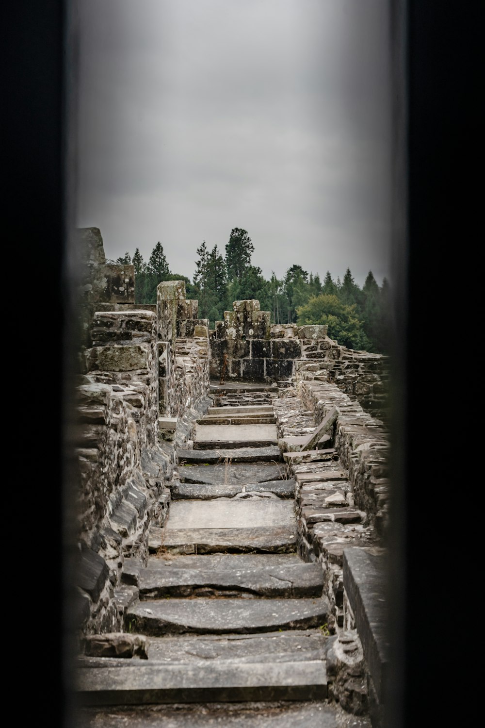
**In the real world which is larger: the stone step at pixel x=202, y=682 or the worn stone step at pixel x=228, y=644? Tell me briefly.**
Looks like the worn stone step.

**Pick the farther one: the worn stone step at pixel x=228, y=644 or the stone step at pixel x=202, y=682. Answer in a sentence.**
The worn stone step is deeper.

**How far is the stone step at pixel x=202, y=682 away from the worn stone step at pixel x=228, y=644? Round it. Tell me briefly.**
Around 0.6 meters.

